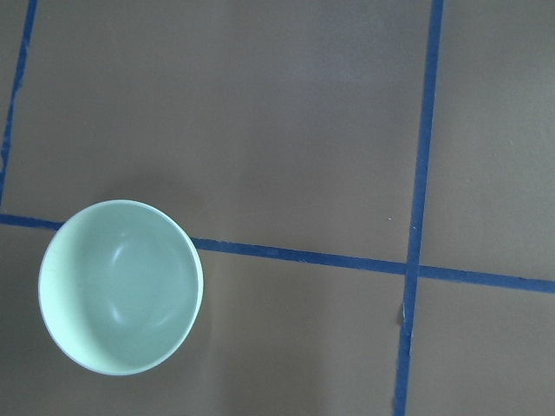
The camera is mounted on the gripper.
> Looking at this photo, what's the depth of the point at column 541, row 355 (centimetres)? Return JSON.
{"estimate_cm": 32.3}
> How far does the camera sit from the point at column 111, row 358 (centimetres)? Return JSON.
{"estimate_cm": 32.6}
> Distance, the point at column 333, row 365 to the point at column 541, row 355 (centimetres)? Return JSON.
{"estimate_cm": 16.8}
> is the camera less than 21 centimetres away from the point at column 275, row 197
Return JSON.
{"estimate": false}
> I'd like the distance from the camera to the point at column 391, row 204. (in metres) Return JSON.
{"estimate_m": 0.348}
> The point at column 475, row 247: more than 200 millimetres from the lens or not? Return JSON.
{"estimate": true}
